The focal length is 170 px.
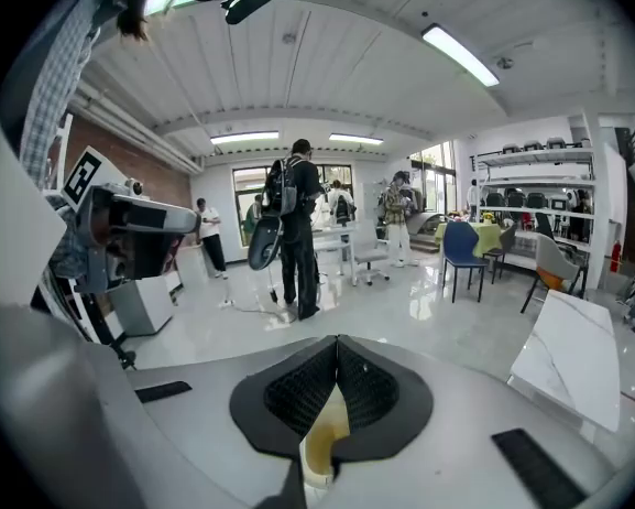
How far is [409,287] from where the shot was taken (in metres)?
1.912

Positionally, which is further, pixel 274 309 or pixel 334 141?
pixel 334 141

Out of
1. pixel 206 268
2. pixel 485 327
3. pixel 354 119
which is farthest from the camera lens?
pixel 206 268

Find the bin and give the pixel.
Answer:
(323, 437)

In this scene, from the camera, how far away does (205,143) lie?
3003 mm

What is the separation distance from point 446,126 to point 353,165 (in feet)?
8.715

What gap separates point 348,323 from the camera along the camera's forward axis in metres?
1.428

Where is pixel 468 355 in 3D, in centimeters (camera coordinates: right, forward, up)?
(100.4, 75.4, -69.0)

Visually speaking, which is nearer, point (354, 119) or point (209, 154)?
point (354, 119)

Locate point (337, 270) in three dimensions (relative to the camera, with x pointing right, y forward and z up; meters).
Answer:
(0.346, 2.895, -0.281)

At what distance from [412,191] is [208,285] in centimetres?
597.0

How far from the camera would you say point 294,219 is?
4.556 ft

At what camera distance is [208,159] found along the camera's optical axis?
3726 mm

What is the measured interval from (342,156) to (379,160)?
120.9 cm

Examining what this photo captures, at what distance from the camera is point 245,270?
3603 mm

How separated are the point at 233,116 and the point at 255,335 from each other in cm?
316.3

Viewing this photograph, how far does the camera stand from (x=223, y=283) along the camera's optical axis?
2883mm

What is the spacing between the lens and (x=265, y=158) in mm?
4122
